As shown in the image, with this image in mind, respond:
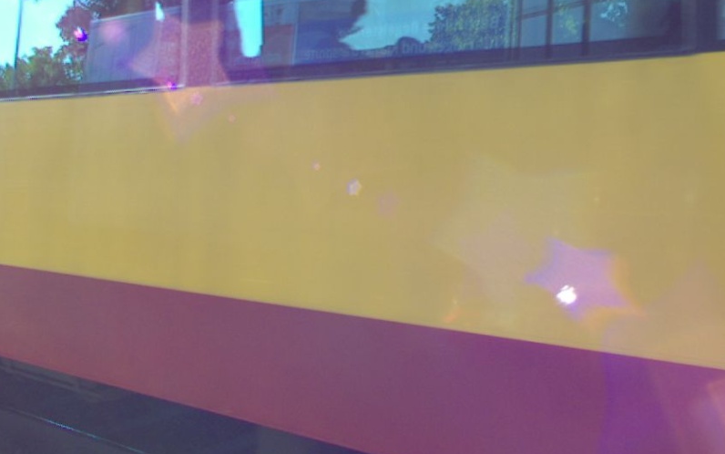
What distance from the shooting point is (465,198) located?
7.67 ft

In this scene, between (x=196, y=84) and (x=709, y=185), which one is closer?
(x=709, y=185)

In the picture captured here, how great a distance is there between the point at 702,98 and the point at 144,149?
70.1 inches

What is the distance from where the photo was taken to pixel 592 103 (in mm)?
2169

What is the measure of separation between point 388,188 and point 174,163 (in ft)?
2.77

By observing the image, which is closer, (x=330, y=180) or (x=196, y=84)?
(x=330, y=180)

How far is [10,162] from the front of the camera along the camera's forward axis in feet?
11.4

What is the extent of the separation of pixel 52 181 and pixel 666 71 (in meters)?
2.24

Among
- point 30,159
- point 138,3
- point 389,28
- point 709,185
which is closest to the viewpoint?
point 709,185

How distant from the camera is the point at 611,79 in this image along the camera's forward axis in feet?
6.97

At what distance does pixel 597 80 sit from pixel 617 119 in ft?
0.34

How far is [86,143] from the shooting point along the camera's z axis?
321 centimetres

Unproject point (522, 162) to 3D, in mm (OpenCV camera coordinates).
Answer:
(382, -154, 2255)

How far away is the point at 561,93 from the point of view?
2199 millimetres

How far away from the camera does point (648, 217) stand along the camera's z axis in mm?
2097

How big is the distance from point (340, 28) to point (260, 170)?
496 millimetres

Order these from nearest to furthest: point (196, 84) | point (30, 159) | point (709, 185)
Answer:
point (709, 185) → point (196, 84) → point (30, 159)

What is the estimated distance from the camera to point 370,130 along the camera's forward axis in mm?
2507

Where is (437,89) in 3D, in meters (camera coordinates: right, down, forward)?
(0.19, -0.35, 2.41)

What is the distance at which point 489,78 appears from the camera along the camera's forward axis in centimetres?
230

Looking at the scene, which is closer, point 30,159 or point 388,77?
point 388,77

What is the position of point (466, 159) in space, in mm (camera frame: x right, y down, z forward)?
(260, -169, 2337)

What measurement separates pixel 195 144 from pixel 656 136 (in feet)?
4.74
